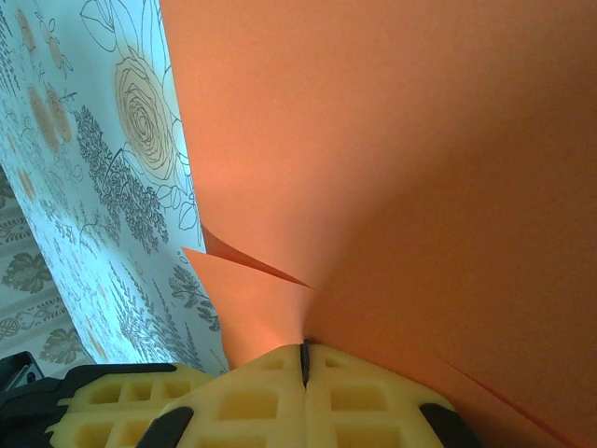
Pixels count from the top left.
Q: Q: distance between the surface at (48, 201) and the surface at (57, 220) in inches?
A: 0.7 inches.
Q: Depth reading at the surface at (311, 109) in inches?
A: 2.5 inches.
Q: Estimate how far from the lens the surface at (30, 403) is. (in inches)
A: 4.7 inches.
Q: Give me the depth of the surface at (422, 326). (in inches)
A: 2.5 inches.
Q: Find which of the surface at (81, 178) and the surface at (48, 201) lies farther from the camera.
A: The surface at (48, 201).
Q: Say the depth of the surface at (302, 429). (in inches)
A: 2.2 inches.
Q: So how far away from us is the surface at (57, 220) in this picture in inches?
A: 12.3 inches.
